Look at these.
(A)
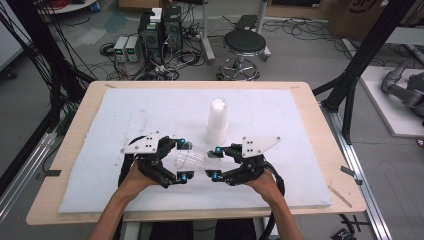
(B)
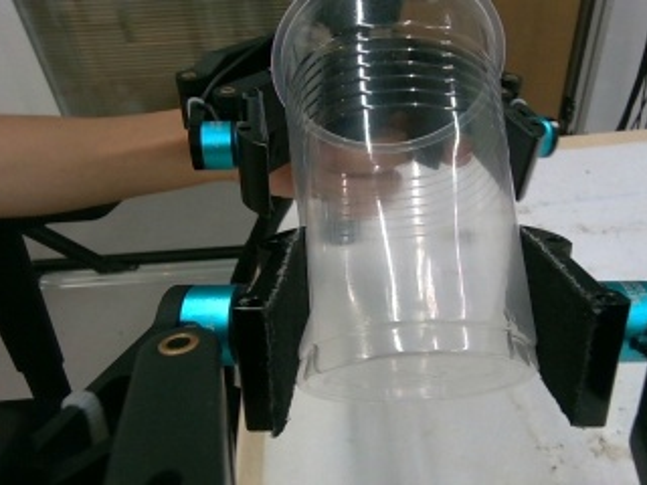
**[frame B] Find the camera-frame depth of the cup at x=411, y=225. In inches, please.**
about 3.3 inches

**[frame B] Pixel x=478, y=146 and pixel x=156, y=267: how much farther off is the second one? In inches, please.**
about 60.6 inches

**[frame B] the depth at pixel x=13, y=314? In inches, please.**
about 21.2 inches

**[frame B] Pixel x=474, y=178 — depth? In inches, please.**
about 3.5 inches

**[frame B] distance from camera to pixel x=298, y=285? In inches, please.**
about 3.5 inches

